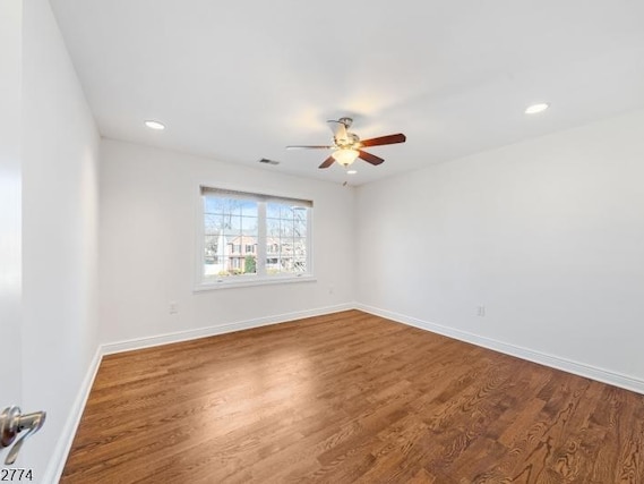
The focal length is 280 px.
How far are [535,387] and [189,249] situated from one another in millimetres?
3970

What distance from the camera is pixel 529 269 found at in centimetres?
295

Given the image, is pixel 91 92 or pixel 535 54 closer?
pixel 535 54

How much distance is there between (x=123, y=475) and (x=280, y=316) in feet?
9.50

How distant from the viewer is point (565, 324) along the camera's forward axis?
2.68 metres

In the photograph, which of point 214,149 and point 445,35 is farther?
point 214,149

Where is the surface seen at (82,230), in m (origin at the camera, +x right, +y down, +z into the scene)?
(-1.82, -0.08, 2.25)

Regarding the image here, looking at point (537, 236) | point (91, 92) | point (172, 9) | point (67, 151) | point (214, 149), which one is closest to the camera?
point (172, 9)

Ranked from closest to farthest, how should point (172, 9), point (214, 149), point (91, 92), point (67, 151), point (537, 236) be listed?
point (172, 9), point (67, 151), point (91, 92), point (537, 236), point (214, 149)

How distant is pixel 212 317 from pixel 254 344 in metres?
0.76

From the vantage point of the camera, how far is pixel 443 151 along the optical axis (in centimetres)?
337

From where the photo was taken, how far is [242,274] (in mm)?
4217

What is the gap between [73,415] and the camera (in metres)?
1.92

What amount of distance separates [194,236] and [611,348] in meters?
4.56

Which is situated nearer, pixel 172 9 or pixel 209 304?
pixel 172 9

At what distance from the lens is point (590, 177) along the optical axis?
2.53 m

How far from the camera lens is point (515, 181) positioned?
3060 millimetres

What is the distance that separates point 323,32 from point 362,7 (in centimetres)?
26

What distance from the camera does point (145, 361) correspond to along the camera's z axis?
300cm

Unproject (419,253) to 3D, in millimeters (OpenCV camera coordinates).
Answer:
(1458, 172, 4137)

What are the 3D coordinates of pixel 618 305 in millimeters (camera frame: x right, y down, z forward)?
(2624, 562, 2370)

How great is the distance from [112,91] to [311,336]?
10.5 feet

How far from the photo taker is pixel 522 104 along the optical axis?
2.24 metres
